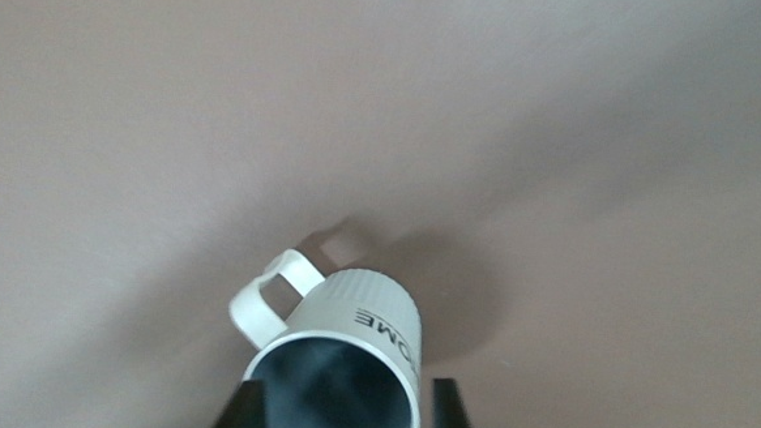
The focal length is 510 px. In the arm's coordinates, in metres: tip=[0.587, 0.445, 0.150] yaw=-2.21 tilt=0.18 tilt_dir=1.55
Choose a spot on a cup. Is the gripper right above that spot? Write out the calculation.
Cup: pixel (332, 410)
Spot straight below the gripper: (372, 338)
Offset right in the image: about -0.023 m
Offset up in the image: about -0.048 m
Image right, in the arm's axes = (cos(yaw), sin(yaw)) = (cos(-2.21), sin(-2.21)) = (-0.597, -0.803)
Image up, in the arm's axes = (-sin(yaw), cos(yaw)) = (0.803, -0.597)
Move = offset right * image right + offset up * image up = -0.023 * (-0.597, -0.803) + (-0.048) * (0.803, -0.597) = (-0.025, 0.047) m
Goal = tip + move = (0.587, 0.445) + (-0.025, 0.047) = (0.562, 0.492) m
Distance to move = sqrt((-0.025)^2 + 0.047^2) = 0.053 m
Lined up (within 0.02 m)? 0.053 >= 0.02, so no
